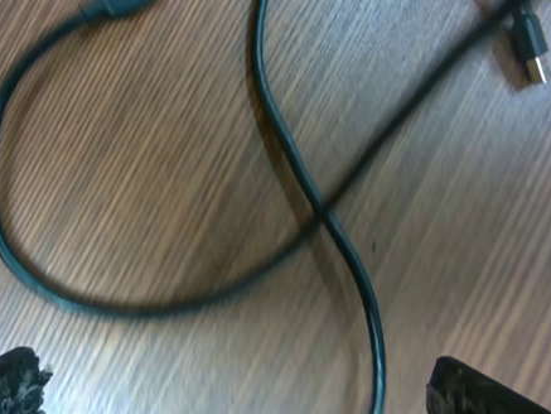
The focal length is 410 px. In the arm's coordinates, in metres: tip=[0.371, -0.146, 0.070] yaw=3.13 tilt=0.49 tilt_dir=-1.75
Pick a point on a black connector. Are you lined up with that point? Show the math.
Black connector: pixel (530, 43)
Going straight down, the gripper lands at: (221, 310)
Offset right in the image ≈ 0.145 m
Offset up in the image ≈ 0.125 m
Image right, in the arm's axes = (cos(yaw), sin(yaw)) = (cos(3.13), sin(3.13)) = (-1.000, 0.012)
Image up, in the arm's axes = (-sin(yaw), cos(yaw)) = (-0.012, -1.000)
Move = offset right × image right + offset up × image up = 0.145 × (-1.000, 0.012) + 0.125 × (-0.012, -1.000) = (-0.146, -0.123) m
Target = tip + move = (0.371, -0.146) + (-0.146, -0.123) = (0.225, -0.269) m
Distance to move = √((-0.146)² + (-0.123)²) = 0.191 m
Lined up (within 0.02 m)? 0.191 ≥ 0.02, so no
